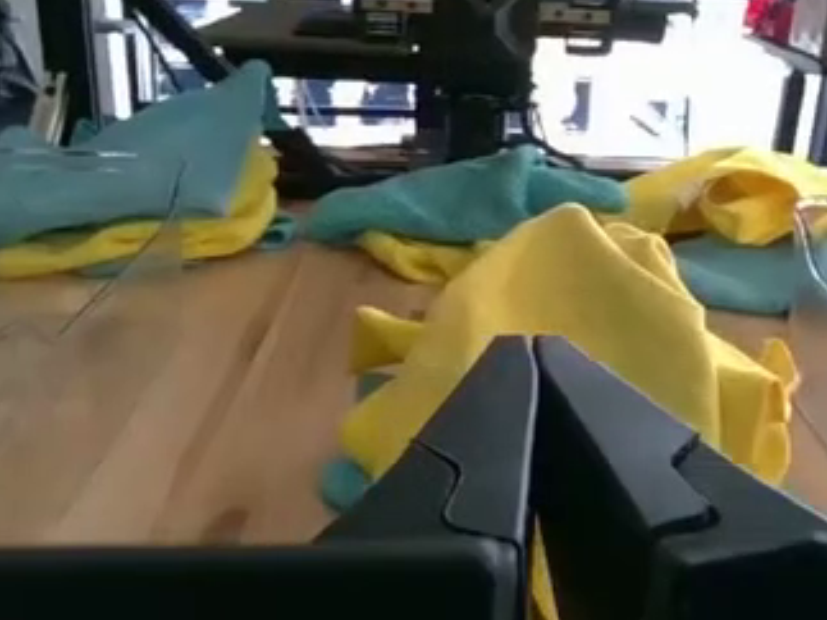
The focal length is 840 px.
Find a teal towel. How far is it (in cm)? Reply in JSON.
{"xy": [454, 203], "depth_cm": 64.1}
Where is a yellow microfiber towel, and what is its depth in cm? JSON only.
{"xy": [574, 280], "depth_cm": 35.2}
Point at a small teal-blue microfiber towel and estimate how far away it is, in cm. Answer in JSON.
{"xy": [738, 277], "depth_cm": 59.6}
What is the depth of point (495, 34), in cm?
52.8
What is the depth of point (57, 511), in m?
0.358
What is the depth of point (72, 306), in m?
0.543
